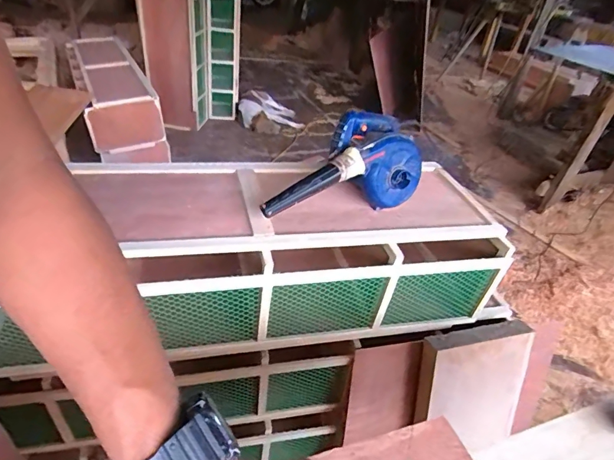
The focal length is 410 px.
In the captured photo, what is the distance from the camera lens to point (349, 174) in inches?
32.73

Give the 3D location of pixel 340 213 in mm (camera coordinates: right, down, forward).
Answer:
(72, -35, 890)

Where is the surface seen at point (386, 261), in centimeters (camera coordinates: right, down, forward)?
(16.1, 6.6, 84.2)

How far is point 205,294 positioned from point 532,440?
530mm

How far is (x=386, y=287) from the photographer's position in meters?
0.850

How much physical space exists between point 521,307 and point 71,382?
2.291m

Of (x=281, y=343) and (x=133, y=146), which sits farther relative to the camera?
(x=133, y=146)

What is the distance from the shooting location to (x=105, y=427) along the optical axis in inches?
9.57

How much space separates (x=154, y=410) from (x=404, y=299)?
0.718 meters

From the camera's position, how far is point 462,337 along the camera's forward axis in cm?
97.0

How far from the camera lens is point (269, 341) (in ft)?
2.823

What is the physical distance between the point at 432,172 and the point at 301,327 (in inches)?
21.89

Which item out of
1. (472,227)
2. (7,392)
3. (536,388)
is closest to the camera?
(7,392)

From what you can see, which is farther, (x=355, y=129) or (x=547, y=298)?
(x=547, y=298)

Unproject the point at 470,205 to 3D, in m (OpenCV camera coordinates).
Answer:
(0.396, -0.059, 1.015)

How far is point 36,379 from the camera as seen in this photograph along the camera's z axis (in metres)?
0.753

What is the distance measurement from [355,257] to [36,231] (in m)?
0.650

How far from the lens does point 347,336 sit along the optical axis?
927 mm

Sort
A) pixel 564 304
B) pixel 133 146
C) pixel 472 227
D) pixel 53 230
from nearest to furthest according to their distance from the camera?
pixel 53 230, pixel 472 227, pixel 564 304, pixel 133 146

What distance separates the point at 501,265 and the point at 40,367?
0.954 m

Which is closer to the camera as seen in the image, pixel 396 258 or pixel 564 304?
pixel 396 258

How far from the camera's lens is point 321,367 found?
0.941m

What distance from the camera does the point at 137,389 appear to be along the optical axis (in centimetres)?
25.0
